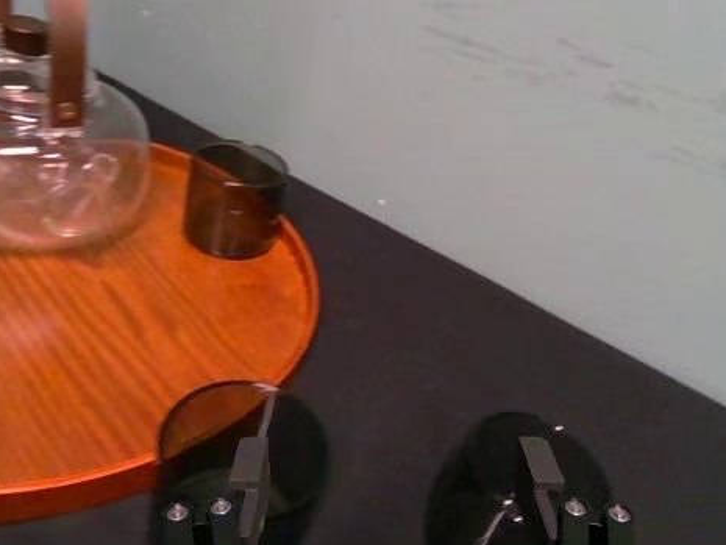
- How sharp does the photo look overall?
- Slightly soft and grainy
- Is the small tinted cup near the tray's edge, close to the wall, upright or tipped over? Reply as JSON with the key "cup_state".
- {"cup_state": "upright"}
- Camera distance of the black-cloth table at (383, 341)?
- 397mm
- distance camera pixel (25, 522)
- 245mm
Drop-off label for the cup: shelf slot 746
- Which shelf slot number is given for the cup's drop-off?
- Slot 746
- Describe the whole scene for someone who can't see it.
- A round orange-brown wooden tray sits on a dark surface beside a pale wall, holding a clear glass teapot and a small smoky tinted cup. Along the bottom edge are dark gripper parts with screws, along with dark, see-through rounded shapes.
